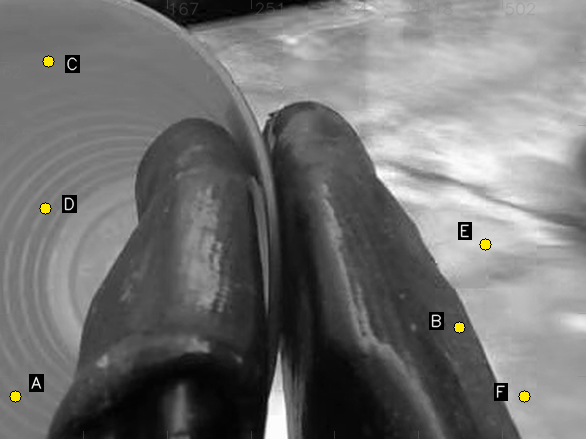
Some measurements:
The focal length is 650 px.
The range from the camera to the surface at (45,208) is 14 centimetres.
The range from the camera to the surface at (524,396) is 28 centimetres.
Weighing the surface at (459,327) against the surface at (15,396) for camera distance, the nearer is the surface at (459,327).
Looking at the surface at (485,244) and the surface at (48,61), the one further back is the surface at (485,244).
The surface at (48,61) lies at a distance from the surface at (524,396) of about 24 centimetres.
